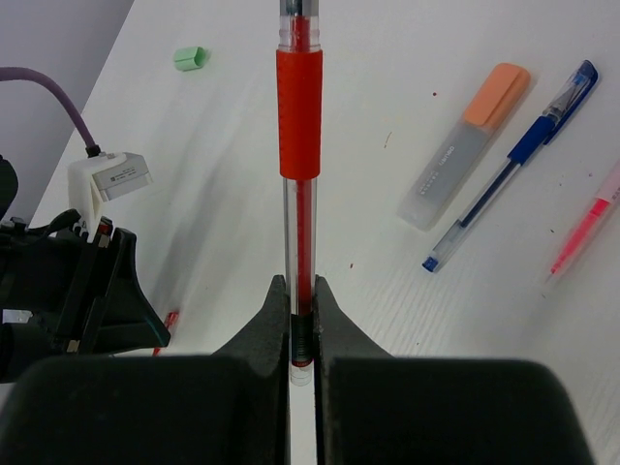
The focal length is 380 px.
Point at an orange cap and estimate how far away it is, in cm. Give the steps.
Location: (507, 82)
Edges: (477, 125), (518, 65)
Size in pixels = √((518 - 477)² + (125 - 65)²) = 73 px
Physical size ≈ 4.2 cm
Distance from the camera = focal length · physical size / size in pixels = 380 · 4.2 / 73 = 21.9 cm
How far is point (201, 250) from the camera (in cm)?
36.4
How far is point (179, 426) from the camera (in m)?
0.031
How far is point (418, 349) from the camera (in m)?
0.236
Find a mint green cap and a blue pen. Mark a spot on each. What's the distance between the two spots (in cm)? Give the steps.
Mint green cap: pixel (190, 58), depth ≈ 42.9 cm
Blue pen: pixel (582, 81), depth ≈ 21.5 cm
Difference in the image plane ≈ 31.3 cm
Depth difference = 42.9 - 21.5 = 21.4 cm
Distance = √(difference in the image plane² + depth difference²) = √(31.3² + 21.4²) = 37.9 cm
